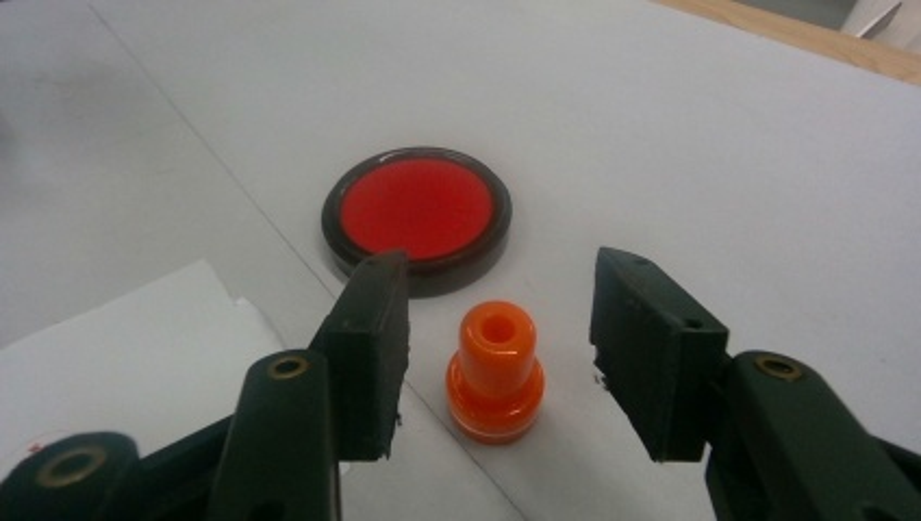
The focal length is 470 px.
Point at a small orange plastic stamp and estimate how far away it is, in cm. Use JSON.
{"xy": [494, 378], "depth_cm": 11.1}
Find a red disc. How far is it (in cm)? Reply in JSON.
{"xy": [418, 205], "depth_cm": 17.2}
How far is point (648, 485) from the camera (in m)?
0.118
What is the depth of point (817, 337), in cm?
14.4
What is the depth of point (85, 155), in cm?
21.9
